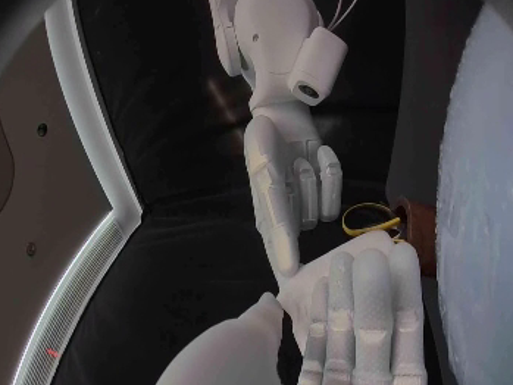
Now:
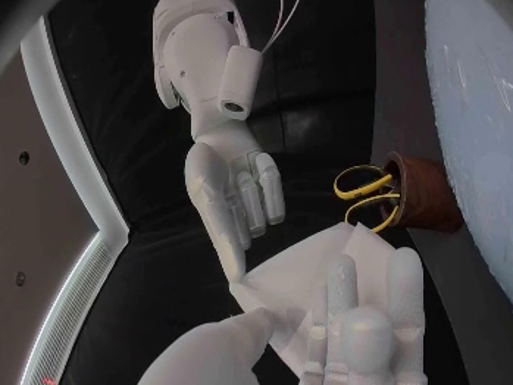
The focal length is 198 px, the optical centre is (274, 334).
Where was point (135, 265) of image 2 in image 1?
[146, 247]
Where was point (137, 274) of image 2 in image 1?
[147, 257]
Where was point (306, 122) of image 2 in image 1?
[327, 126]
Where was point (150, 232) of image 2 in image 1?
[163, 217]
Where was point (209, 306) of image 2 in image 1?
[217, 301]
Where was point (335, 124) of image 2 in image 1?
[356, 136]
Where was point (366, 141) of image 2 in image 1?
[386, 157]
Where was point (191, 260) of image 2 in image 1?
[201, 252]
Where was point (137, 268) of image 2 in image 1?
[148, 251]
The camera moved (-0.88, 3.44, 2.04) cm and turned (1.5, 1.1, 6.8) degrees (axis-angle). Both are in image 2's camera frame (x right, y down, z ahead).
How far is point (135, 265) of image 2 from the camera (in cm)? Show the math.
Same point in image 1: (146, 247)
Lens distortion: too large to triangulate
Depth ~ 102.2 cm
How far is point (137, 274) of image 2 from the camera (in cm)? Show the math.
Same point in image 1: (147, 257)
Lens distortion: too large to triangulate
Depth ~ 97.8 cm
